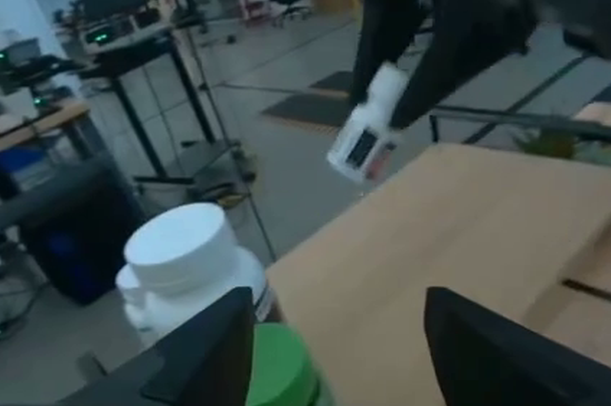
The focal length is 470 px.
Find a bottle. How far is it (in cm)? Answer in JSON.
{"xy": [189, 262], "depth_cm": 21.0}
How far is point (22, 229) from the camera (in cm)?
213.9
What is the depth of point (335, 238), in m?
0.420
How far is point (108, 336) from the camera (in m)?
2.092
